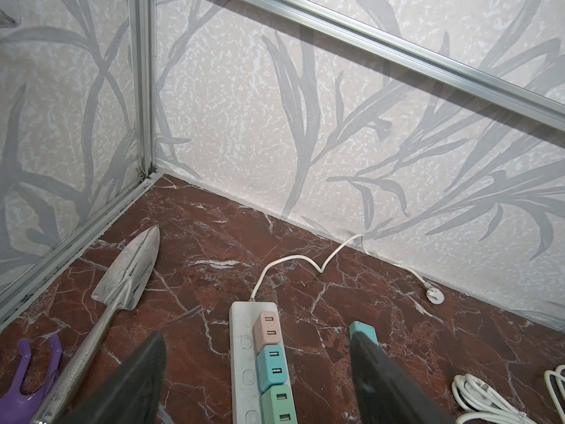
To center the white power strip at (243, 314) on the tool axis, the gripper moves 0.9 inches left and 8.7 inches down.
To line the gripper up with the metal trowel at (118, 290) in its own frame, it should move 8.4 inches left and 7.1 inches down.
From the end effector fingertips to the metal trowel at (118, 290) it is 13.8 inches.
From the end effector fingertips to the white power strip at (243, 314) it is 12.0 inches.
